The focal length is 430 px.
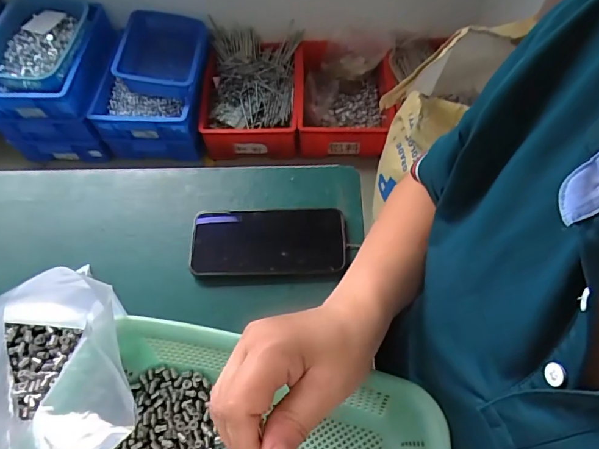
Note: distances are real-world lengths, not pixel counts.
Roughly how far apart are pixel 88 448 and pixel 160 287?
18.2 centimetres

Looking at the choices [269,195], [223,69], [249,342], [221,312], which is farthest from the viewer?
[223,69]

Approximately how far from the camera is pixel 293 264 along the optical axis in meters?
0.442

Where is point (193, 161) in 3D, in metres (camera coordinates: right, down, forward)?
(-0.375, -0.221, 1.524)

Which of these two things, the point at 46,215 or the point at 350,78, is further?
the point at 350,78

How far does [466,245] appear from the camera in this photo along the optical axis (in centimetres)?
28.7

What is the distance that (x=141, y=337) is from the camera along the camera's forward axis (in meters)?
0.359

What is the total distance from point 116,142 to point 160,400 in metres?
1.286

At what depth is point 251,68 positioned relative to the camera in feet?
4.941

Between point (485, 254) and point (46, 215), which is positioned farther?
point (46, 215)

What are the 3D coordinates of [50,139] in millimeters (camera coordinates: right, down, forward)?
(-851, -292, 1483)

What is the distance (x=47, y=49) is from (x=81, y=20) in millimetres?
222

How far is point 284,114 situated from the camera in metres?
1.395

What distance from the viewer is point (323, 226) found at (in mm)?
460

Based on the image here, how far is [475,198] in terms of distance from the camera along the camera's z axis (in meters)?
0.301

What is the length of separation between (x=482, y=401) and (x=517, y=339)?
0.049 m

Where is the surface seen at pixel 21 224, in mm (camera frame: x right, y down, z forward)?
(-317, 0, 496)

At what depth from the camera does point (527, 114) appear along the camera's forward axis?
0.259 m

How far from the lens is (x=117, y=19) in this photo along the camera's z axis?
1.688 meters

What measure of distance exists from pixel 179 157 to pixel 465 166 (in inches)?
52.52

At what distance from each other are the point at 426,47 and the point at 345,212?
3.977ft

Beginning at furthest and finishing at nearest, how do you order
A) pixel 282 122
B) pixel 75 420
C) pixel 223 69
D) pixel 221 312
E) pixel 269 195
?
pixel 223 69, pixel 282 122, pixel 269 195, pixel 221 312, pixel 75 420

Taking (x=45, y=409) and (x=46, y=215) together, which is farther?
(x=46, y=215)
